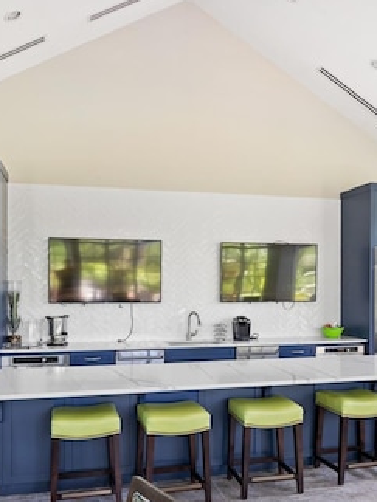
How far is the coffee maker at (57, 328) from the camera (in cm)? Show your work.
Edges: (57, 315), (57, 345)
Real size ~ 33.0 cm
Size in pixels = 345 - 315 = 30 px
Focal length ~ 480 px
Depth = focal length * real size / size in pixels = 480 * 33.0 / 30 = 528.0 cm
